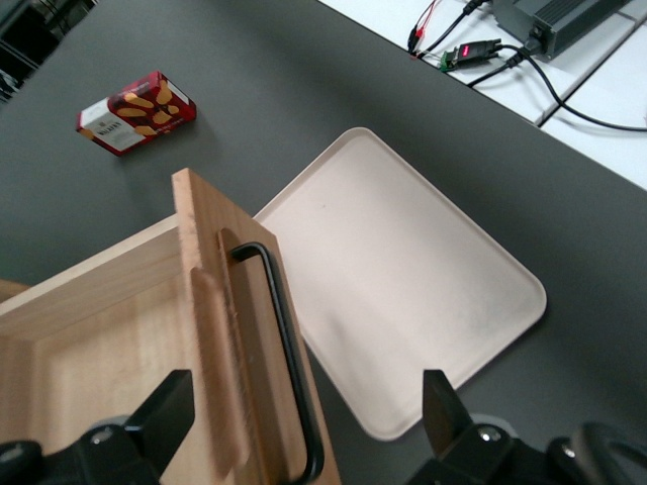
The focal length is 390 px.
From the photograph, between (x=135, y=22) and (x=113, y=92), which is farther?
(x=135, y=22)

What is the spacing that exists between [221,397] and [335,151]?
0.478m

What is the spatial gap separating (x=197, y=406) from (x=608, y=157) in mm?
523

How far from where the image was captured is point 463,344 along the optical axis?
46.3 cm

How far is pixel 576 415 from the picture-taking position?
0.399 m

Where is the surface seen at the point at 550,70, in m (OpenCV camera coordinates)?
(0.306, -0.239, 0.532)

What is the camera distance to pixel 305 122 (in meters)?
0.659

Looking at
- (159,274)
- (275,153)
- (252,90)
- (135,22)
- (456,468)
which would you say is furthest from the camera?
(135,22)

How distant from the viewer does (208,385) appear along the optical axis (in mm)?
201

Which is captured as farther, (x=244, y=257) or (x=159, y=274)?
(x=159, y=274)

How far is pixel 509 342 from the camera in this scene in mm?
444

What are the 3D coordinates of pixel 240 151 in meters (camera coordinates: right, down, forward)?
(-0.157, -0.165, 0.697)

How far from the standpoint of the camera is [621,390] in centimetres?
39.1

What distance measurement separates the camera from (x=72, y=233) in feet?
2.647

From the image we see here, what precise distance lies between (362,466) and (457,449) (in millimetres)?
434

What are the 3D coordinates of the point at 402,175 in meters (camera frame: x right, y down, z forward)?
(0.108, -0.098, 0.562)

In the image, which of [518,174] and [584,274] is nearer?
[584,274]

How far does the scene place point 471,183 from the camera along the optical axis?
518 mm

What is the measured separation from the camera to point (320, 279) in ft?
1.843

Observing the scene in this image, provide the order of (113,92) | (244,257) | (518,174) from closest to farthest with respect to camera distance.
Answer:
(244,257)
(518,174)
(113,92)

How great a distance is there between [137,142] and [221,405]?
74.4 centimetres

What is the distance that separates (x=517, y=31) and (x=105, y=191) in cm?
80.5

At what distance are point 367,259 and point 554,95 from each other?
33.1 cm
